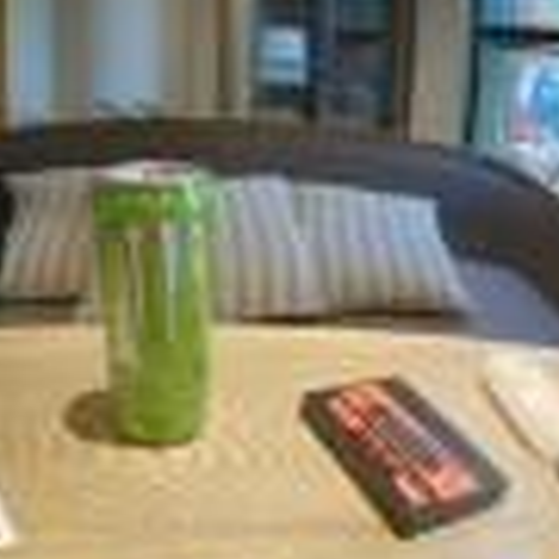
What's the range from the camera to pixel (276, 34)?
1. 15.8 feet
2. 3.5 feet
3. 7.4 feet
3
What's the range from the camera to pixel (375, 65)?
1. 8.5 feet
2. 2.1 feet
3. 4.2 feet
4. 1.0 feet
1
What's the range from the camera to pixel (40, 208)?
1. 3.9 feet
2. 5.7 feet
1
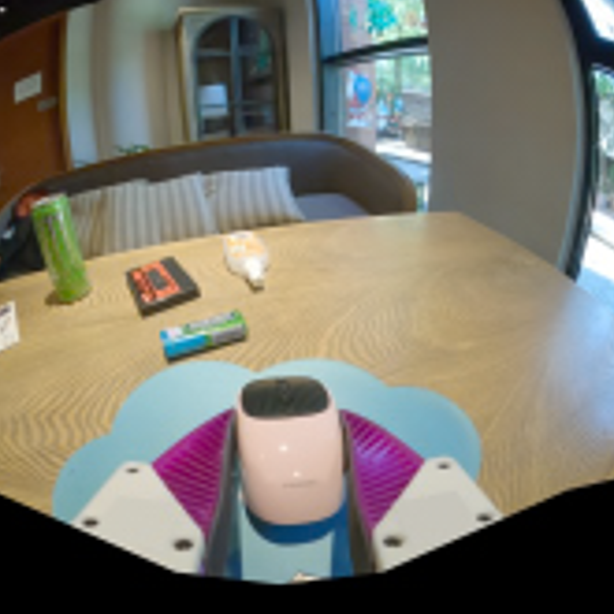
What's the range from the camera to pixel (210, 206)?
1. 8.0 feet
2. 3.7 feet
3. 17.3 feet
2
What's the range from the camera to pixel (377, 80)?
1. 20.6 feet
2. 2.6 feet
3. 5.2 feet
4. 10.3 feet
3
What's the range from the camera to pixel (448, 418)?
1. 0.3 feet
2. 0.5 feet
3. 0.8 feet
3
